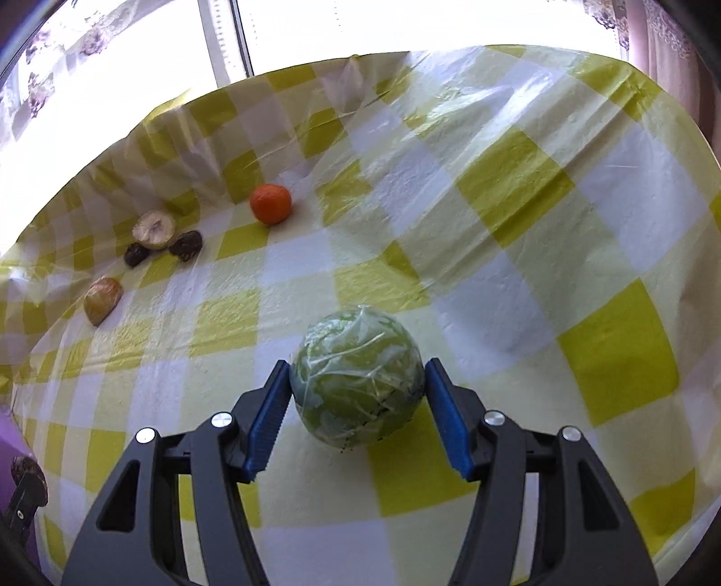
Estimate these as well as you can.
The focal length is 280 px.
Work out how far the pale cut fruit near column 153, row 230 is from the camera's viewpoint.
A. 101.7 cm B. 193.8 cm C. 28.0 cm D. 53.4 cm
C
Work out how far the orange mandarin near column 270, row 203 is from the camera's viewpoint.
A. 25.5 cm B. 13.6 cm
A
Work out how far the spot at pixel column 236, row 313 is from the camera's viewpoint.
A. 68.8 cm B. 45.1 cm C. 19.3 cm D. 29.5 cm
C
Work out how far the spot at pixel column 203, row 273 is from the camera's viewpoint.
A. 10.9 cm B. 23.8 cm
B
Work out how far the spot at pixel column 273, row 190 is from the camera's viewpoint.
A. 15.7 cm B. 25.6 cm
B
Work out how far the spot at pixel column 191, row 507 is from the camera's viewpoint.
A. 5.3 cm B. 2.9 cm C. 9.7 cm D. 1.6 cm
C
